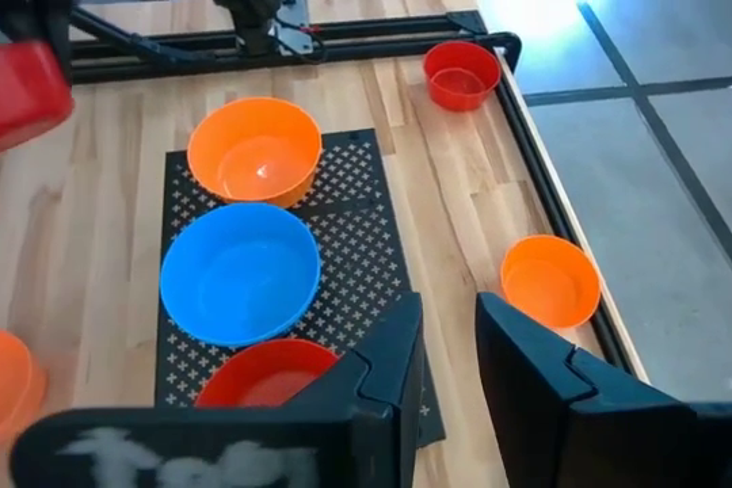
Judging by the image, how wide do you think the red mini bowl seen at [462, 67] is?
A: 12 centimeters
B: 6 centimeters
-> A
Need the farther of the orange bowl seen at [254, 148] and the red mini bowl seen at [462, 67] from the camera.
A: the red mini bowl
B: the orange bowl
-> A
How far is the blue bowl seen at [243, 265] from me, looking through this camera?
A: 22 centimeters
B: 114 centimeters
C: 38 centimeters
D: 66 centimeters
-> C
